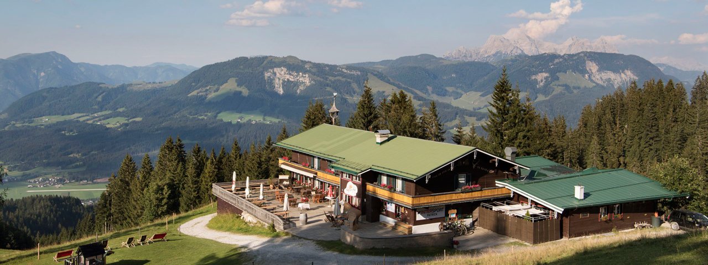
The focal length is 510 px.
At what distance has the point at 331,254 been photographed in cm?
3434

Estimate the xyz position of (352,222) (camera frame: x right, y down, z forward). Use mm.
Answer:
(-105, 6853, 38844)

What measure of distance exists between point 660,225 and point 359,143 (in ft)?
87.3

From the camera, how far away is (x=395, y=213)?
40.8 meters

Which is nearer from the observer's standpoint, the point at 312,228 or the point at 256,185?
the point at 312,228

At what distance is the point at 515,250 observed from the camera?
33125mm

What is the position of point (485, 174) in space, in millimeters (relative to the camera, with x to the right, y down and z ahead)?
(10937, 3508, 42500)

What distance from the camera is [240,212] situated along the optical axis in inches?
1999

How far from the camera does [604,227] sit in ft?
128

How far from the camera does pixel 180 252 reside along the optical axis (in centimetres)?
3872

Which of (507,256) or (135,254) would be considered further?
(135,254)

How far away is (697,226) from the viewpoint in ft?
122

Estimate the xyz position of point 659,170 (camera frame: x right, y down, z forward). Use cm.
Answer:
(2602, 327, 4366)

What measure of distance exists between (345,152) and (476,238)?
15489 mm

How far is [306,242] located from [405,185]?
8696 mm

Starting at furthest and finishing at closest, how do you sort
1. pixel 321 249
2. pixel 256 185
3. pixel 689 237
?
pixel 256 185 > pixel 321 249 > pixel 689 237

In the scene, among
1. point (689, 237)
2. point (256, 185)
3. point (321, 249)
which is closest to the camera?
point (689, 237)

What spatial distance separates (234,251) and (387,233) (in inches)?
443

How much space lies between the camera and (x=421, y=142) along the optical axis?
45.9m

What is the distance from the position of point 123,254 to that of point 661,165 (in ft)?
148

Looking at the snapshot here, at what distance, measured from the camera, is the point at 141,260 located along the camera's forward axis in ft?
120

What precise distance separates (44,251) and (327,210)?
24392mm

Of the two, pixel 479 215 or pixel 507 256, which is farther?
pixel 479 215
